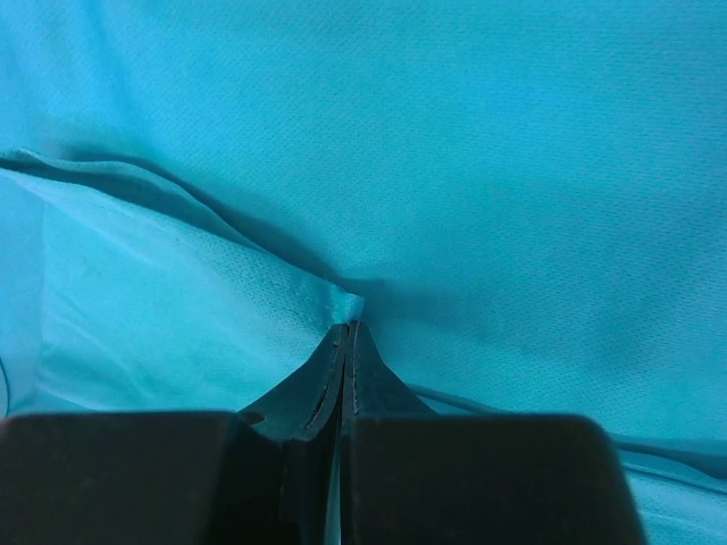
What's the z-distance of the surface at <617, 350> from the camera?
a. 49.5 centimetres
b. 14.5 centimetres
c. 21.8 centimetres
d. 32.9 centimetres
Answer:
b.
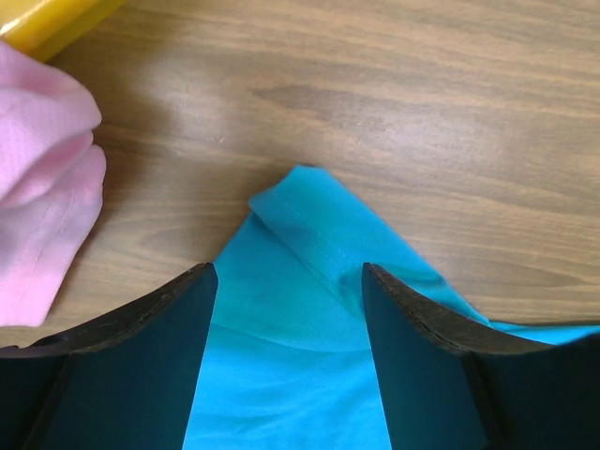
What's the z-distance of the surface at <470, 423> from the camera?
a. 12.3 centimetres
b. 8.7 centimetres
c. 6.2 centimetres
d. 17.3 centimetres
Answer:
c.
